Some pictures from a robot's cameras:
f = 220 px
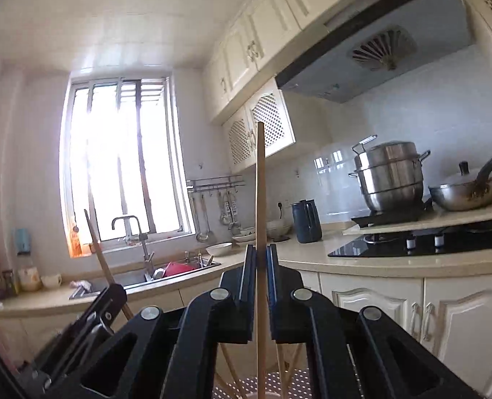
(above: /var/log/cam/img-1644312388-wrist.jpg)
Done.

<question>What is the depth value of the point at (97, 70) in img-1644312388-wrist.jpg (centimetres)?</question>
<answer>131.7cm</answer>
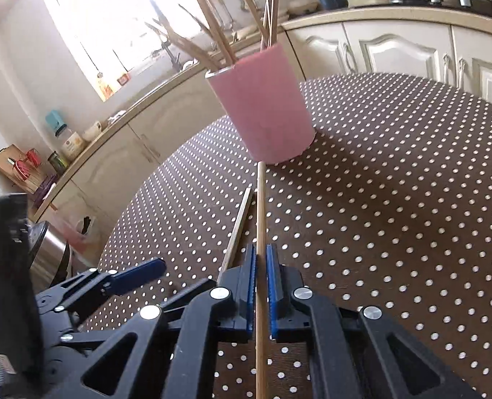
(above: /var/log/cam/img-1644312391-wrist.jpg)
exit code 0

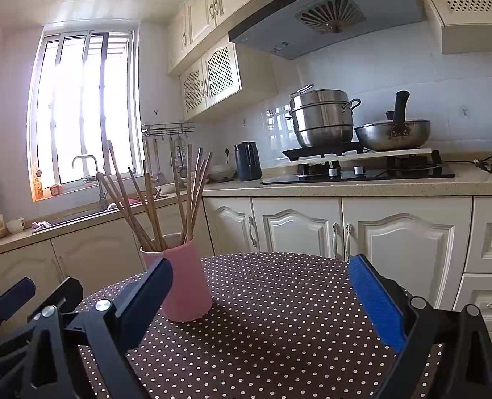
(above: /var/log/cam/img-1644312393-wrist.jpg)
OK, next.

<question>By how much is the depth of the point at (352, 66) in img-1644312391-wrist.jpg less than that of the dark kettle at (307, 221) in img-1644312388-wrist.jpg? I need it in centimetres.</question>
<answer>49.4cm</answer>
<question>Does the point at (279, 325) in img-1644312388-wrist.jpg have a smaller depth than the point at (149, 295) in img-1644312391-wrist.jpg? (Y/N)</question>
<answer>Y</answer>
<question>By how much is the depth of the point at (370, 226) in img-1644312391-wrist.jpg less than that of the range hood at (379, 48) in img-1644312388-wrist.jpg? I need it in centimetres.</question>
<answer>49.0cm</answer>
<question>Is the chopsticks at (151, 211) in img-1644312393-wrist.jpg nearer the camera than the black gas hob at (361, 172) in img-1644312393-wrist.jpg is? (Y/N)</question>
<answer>Y</answer>
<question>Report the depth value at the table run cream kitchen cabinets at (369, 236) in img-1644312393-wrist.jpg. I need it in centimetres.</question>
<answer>59.4cm</answer>
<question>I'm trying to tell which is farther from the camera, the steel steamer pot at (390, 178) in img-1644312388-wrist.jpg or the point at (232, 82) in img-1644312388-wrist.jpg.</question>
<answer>the point at (232, 82) in img-1644312388-wrist.jpg</answer>
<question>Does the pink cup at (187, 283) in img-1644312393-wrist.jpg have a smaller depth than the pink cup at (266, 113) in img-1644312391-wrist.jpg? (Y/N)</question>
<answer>N</answer>
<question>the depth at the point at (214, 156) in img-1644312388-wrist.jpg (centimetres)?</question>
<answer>172.3cm</answer>
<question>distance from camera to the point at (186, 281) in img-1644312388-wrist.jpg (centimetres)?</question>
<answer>92.4cm</answer>
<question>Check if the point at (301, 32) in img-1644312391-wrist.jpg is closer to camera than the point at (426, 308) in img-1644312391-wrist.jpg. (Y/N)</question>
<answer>N</answer>
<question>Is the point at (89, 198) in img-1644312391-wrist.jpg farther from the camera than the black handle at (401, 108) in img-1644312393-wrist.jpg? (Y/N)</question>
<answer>Y</answer>
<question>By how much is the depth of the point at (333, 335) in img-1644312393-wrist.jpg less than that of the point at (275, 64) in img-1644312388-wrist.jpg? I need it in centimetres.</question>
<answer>84.5cm</answer>
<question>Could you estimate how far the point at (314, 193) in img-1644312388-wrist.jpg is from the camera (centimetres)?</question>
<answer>151.1cm</answer>
